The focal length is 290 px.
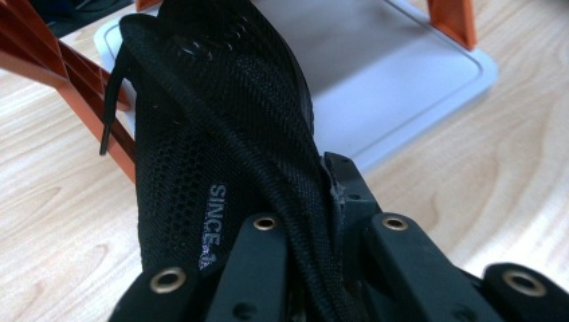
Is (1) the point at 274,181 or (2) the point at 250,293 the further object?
(1) the point at 274,181

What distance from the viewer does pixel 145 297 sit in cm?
5.3

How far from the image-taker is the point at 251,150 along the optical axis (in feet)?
0.275

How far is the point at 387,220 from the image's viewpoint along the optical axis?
0.250ft

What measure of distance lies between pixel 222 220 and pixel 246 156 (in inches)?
0.98

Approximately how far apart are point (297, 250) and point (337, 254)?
0.014m

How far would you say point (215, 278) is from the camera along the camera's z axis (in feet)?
0.201

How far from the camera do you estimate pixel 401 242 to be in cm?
6.9

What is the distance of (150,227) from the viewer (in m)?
0.096

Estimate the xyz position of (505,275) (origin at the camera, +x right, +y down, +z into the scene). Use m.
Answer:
(0.045, 0.023, 0.059)

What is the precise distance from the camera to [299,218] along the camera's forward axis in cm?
7.5

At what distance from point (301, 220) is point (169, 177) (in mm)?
49

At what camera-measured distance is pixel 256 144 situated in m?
0.085

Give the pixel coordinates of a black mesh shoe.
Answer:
[222, 134]

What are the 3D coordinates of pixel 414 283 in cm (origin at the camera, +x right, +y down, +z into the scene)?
(2.5, 2.4, 5.6)

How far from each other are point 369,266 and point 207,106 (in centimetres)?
6.3

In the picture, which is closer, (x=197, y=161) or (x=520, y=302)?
(x=520, y=302)

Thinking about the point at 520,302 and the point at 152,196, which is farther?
the point at 152,196
